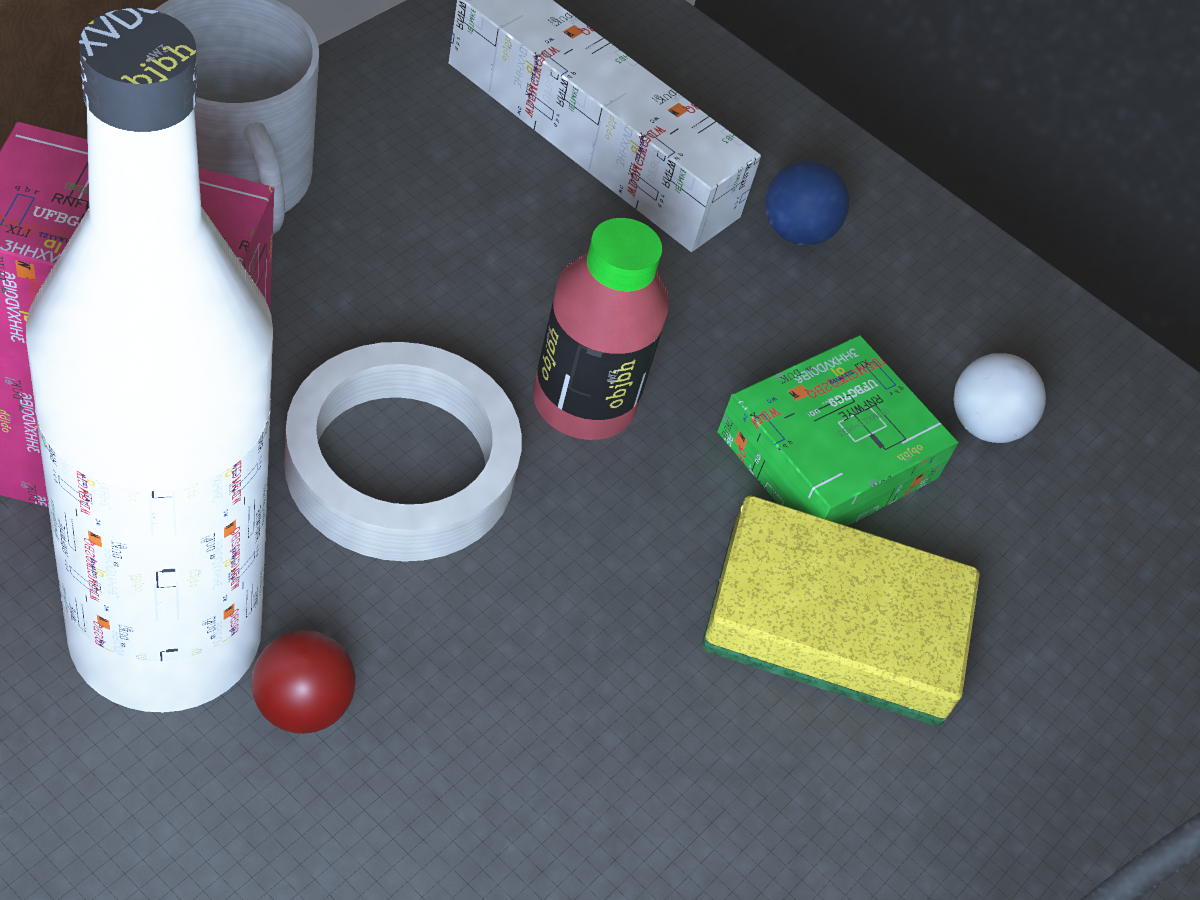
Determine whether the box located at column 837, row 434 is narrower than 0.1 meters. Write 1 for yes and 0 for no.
1
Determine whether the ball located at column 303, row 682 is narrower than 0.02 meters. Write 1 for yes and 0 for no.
0
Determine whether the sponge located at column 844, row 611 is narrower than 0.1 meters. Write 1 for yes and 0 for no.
1
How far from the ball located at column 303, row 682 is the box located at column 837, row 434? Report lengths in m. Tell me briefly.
~0.271 meters
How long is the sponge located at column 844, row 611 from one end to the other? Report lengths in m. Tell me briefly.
Around 0.109 meters long.
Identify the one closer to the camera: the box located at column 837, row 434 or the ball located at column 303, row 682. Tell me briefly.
The ball is the nearer one.
